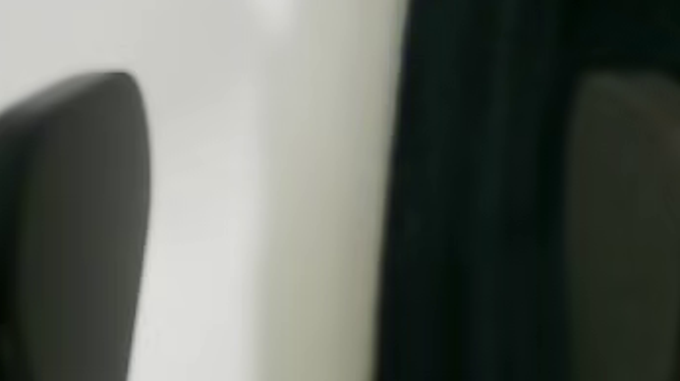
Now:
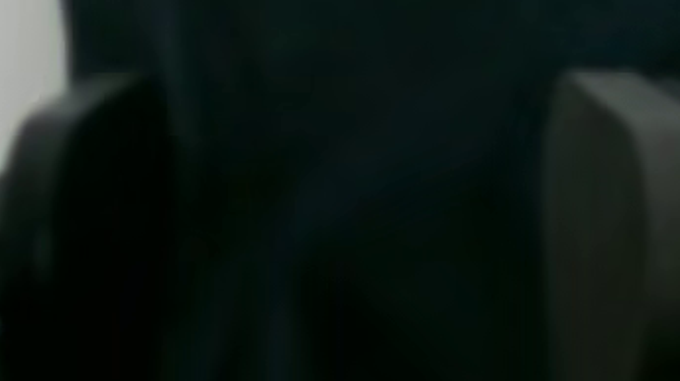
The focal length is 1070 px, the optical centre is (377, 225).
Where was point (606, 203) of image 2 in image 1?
on the gripper
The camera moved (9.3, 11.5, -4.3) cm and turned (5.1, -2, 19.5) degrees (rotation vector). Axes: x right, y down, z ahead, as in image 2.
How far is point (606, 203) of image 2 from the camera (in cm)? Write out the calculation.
In image 1: it moves with the camera, so can't triangulate
Estimated depth ≈ 9.7 cm
